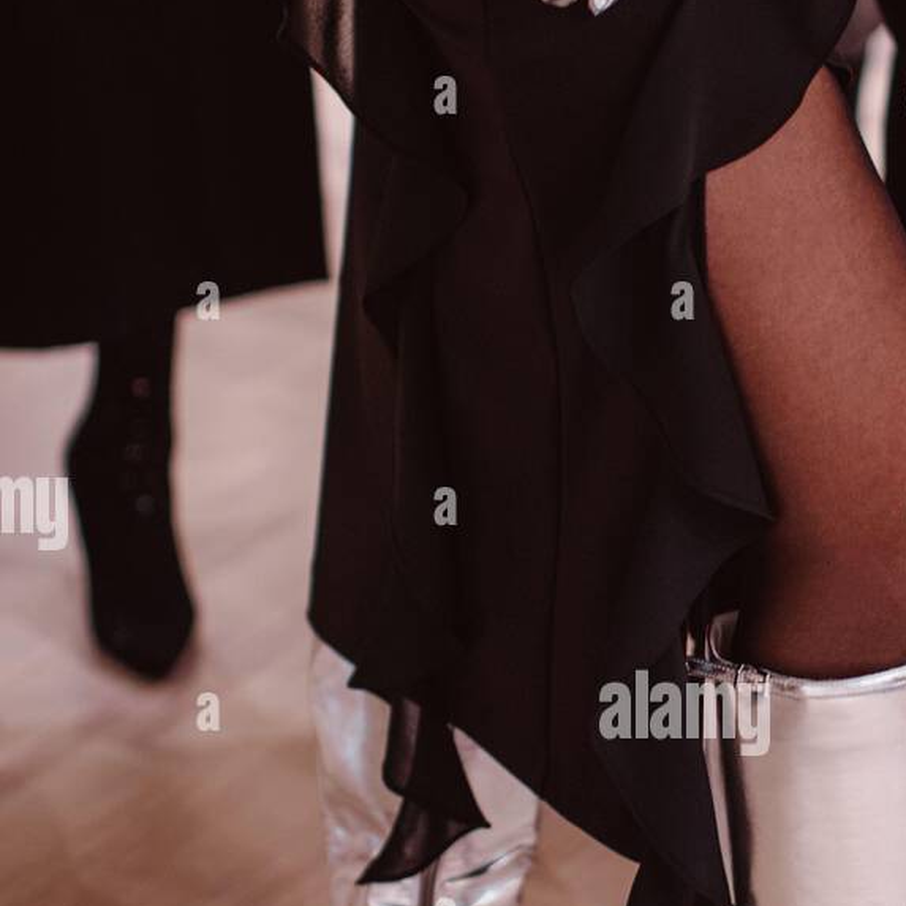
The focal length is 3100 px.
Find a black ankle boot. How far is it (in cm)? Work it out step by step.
Location: (133, 509)
Edge pixels: (119, 342), (141, 675)
Size in pixels = sqrt((141 - 119)^2 + (675 - 342)^2) = 334 px
True size ≈ 23.8 cm
Depth = focal length * true size / size in pixels = 3100 * 23.8 / 334 = 220.9 cm
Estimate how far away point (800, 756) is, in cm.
139.2
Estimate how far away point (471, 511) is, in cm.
149.4
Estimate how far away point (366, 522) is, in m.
1.556
